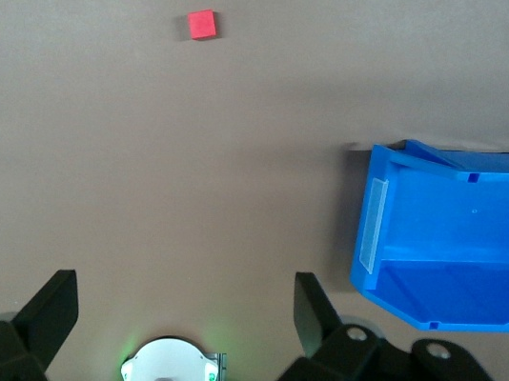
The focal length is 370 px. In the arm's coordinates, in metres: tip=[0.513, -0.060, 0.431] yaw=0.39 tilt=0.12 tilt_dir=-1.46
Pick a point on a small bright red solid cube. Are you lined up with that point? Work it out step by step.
Small bright red solid cube: at (201, 21)
Spot straight below the gripper: (211, 140)
Gap right in the picture ≈ -0.009 m
Gap up in the picture ≈ 0.173 m
Picture right, in the arm's axes = (cos(yaw), sin(yaw)) = (cos(0.39), sin(0.39)) = (0.925, 0.380)
Picture up, in the arm's axes = (-sin(yaw), cos(yaw)) = (-0.380, 0.925)
Move = gap right · picture right + gap up · picture up = -0.009 · (0.925, 0.380) + 0.173 · (-0.380, 0.925) = (-0.074, 0.157) m
New position = tip + move = (0.513, -0.060) + (-0.074, 0.157) = (0.439, 0.097) m
Distance to move = √((-0.074)² + 0.157²) = 0.174 m
Lined up (within 0.02 m)? 0.174 ≥ 0.02, so no
